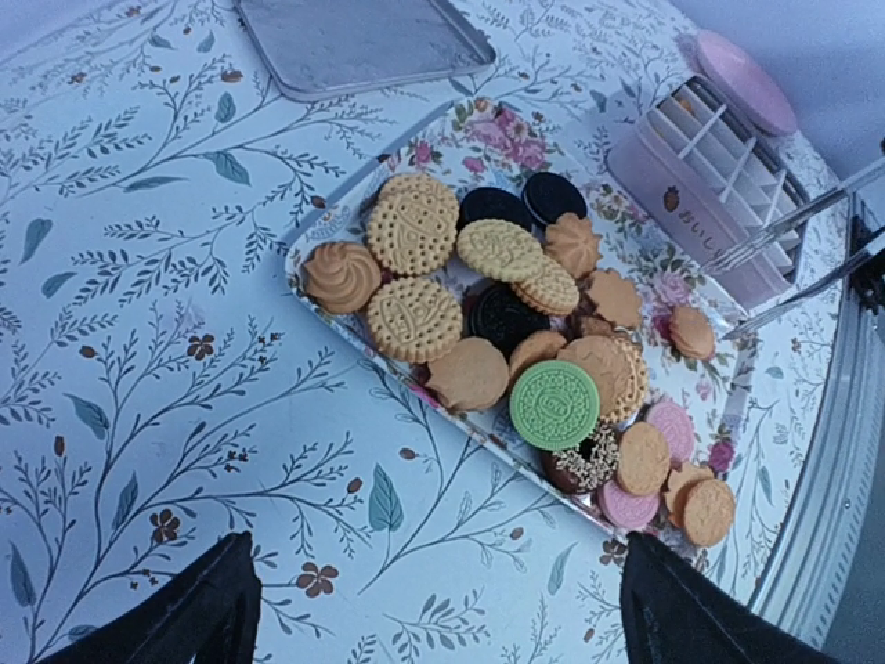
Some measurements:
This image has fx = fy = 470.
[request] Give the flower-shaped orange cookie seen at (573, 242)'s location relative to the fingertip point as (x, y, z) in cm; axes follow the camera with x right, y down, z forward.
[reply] (8.3, -10.3, 18.7)
